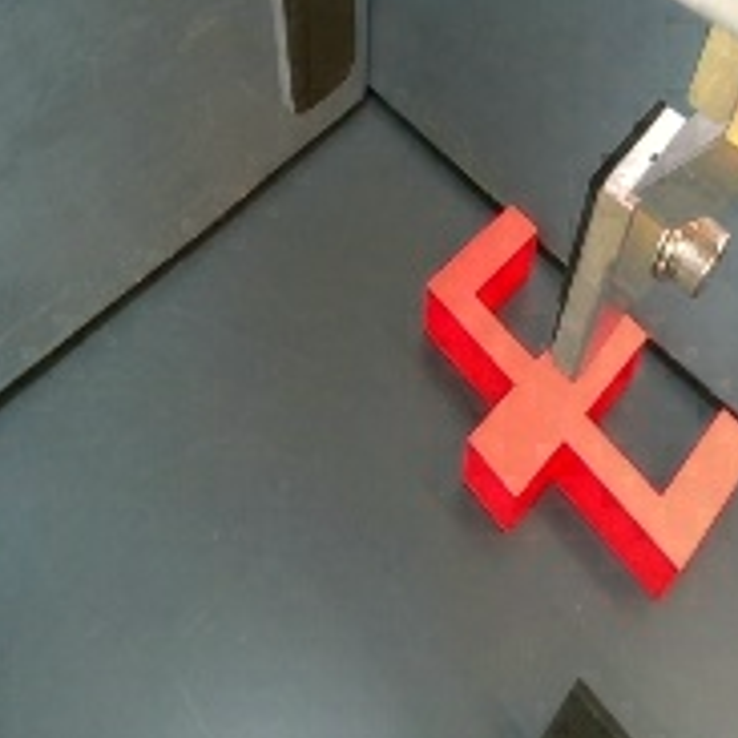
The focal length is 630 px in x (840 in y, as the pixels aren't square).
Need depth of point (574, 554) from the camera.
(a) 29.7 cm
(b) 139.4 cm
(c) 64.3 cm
(a)
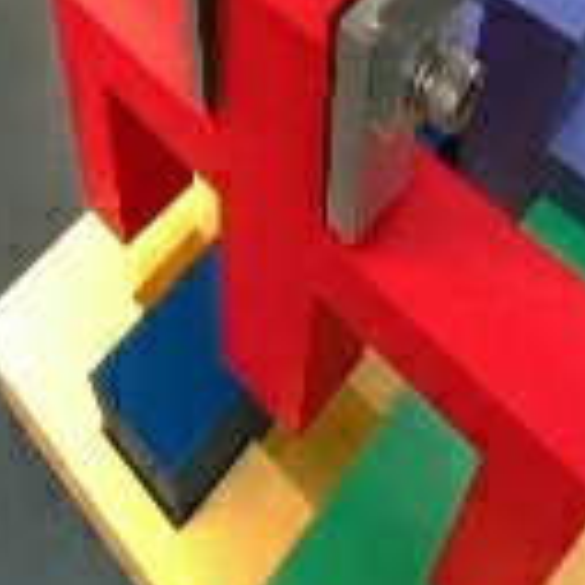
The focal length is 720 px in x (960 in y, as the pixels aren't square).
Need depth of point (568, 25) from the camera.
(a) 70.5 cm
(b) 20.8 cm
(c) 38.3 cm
(b)
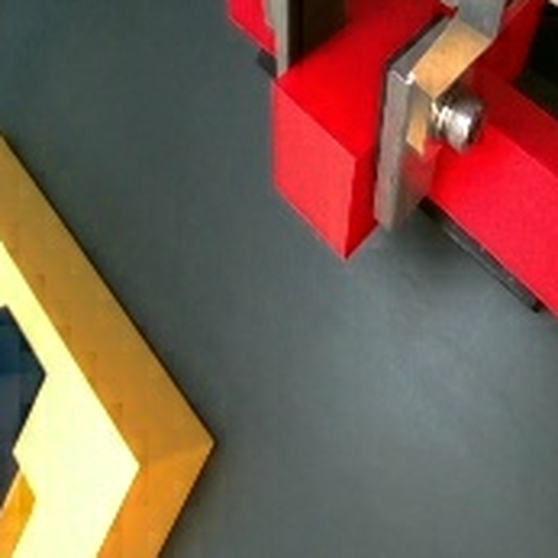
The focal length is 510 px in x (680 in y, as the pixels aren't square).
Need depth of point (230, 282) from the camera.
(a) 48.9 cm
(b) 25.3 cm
(b)
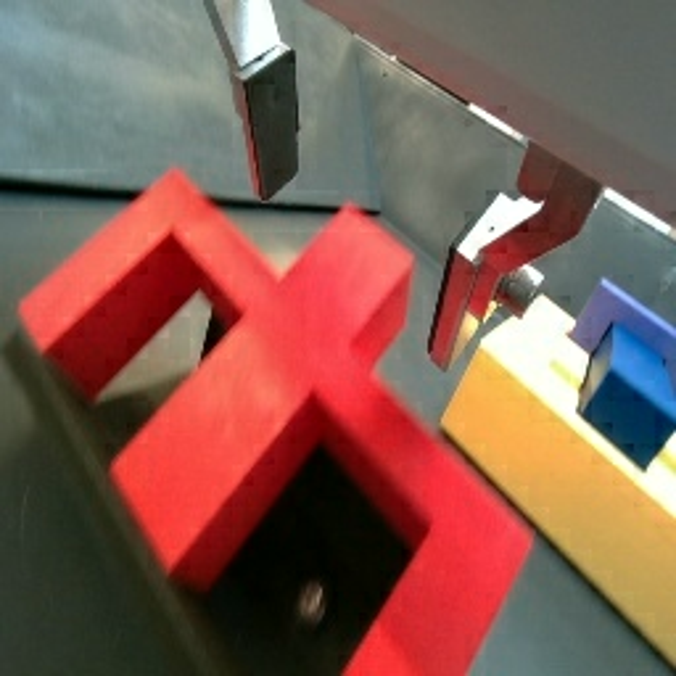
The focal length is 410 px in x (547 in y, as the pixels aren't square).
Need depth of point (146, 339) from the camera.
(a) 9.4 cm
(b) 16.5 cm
(b)
